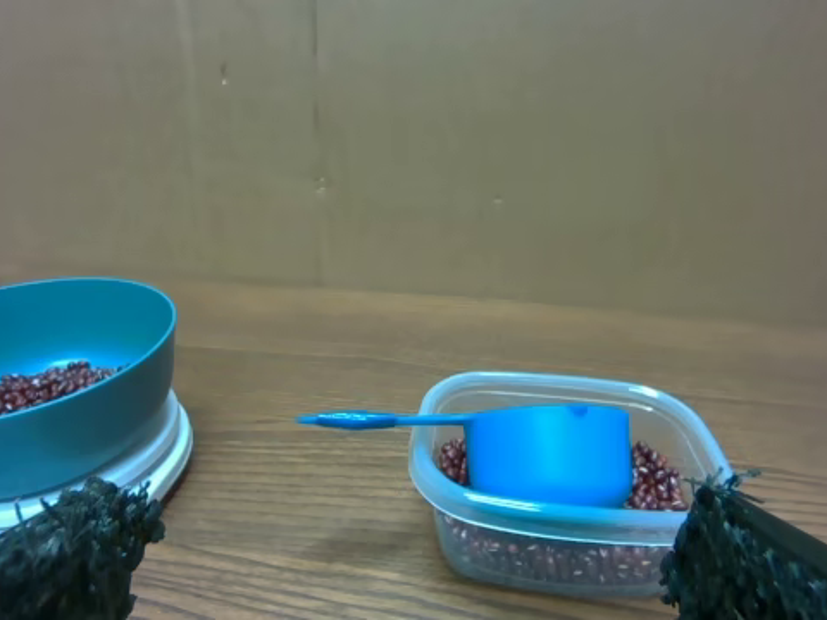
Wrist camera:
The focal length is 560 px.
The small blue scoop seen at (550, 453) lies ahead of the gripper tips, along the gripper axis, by 13 cm.
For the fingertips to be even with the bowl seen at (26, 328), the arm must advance 27 cm.
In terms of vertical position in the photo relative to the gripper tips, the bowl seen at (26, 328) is further up.
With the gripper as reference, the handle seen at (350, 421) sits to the left.
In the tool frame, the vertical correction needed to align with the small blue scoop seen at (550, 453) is 10 cm down.
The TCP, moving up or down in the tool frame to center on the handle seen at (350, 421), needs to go 9 cm down.
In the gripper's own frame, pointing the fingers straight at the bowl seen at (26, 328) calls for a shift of 27 cm to the left and 10 cm down.
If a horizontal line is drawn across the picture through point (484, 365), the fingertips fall below it.
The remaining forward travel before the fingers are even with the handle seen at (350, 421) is 15 cm.
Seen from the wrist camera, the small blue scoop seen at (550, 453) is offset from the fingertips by 6 cm to the right.
